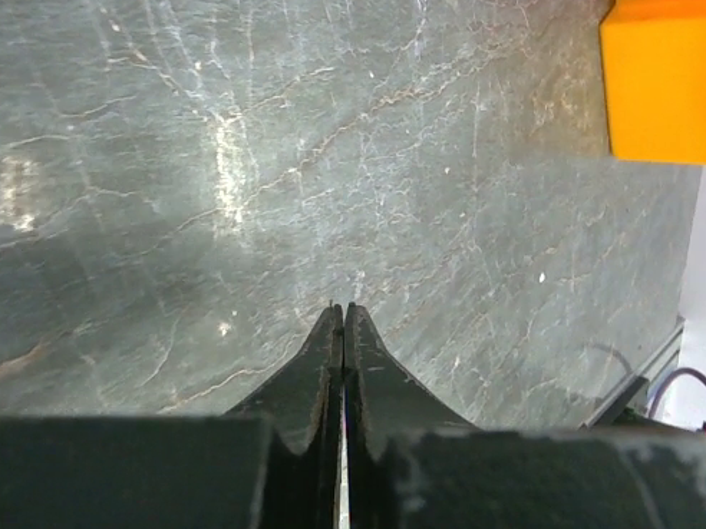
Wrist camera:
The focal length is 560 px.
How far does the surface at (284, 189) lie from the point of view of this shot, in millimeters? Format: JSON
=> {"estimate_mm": 170}
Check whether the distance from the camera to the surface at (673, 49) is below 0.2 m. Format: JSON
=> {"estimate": false}
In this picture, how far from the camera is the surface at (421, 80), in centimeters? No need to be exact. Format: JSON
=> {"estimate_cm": 21}
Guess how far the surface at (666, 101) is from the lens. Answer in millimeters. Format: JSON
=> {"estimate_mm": 340}
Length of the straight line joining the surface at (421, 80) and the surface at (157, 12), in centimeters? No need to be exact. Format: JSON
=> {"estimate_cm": 11}
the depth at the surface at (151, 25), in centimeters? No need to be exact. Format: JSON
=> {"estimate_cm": 13}
